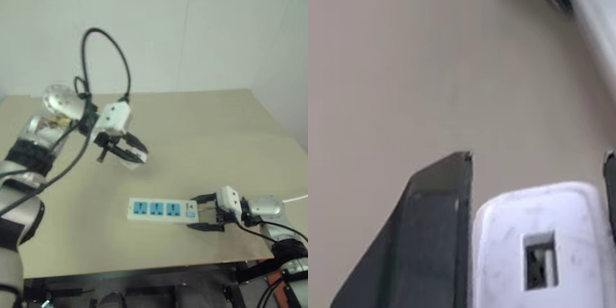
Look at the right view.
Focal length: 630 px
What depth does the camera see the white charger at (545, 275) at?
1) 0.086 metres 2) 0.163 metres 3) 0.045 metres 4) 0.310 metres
1
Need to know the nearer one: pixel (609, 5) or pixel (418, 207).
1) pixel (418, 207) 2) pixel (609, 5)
1
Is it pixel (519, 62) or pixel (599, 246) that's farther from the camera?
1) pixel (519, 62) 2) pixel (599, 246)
1
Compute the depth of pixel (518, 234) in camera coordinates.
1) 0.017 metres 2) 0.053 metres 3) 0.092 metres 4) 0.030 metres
3
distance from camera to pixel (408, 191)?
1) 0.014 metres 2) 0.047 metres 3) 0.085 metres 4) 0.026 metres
3
